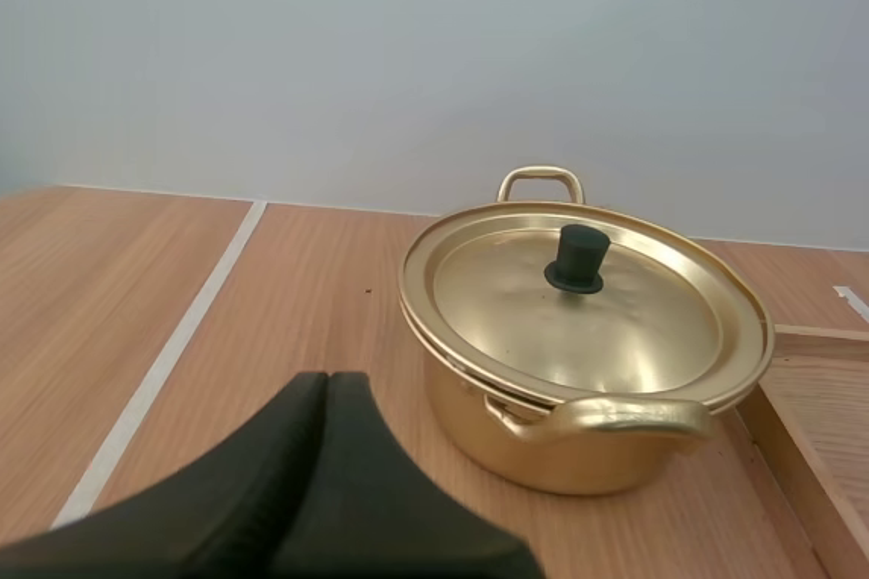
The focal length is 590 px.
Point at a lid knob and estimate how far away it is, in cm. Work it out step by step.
Location: (574, 273)
Endpoints: (571, 292), (582, 224)
Size in pixels = sqrt((582 - 571)^2 + (292 - 224)^2) = 69 px
Physical size ≈ 3.1 cm
Distance = focal length * physical size / size in pixels = 590 * 3.1 / 69 = 26.5 cm
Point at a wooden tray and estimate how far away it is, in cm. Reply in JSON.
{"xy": [806, 414], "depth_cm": 30.3}
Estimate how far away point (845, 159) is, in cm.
44.0
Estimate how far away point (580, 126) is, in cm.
44.5
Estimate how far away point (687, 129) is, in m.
0.439
